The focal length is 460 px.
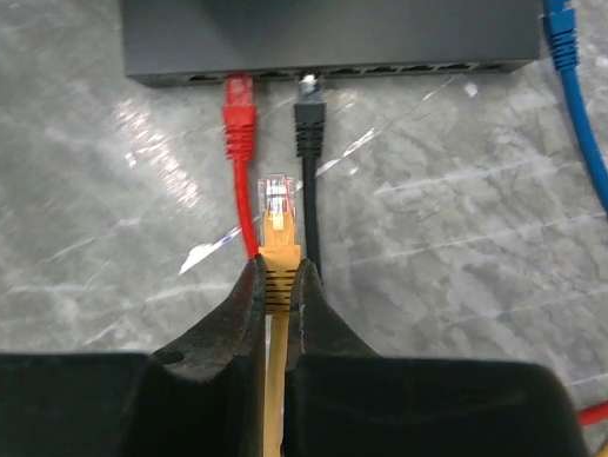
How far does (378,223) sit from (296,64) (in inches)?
3.01

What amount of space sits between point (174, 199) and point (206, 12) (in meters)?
0.080

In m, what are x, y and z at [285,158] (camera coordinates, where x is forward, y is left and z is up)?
(0.203, 0.008, 0.031)

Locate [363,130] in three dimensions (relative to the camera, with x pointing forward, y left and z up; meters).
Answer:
(0.200, -0.026, 0.043)

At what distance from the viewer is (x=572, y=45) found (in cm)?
17.7

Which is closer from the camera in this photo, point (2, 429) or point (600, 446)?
point (2, 429)

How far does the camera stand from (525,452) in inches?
1.19

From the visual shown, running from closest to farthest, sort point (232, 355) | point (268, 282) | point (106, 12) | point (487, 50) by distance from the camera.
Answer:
point (232, 355)
point (268, 282)
point (487, 50)
point (106, 12)

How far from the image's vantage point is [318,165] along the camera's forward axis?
7.99 inches

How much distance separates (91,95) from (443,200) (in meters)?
0.163

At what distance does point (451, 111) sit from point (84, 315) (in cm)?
19.0

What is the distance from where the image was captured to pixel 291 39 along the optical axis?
0.173m

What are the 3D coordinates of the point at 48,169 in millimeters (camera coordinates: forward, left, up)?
(207, 116, 27)

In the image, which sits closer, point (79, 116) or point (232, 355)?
point (232, 355)

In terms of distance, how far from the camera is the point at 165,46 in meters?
0.175

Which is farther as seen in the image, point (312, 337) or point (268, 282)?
point (268, 282)

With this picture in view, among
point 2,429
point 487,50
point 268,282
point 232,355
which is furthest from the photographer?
point 487,50

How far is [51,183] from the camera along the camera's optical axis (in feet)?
0.682

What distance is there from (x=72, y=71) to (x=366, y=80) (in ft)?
0.427

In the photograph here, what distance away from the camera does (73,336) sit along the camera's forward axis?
0.711ft

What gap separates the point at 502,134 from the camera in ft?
0.653

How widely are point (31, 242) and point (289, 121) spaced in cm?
13.2

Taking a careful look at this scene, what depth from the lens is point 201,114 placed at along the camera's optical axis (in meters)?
0.202
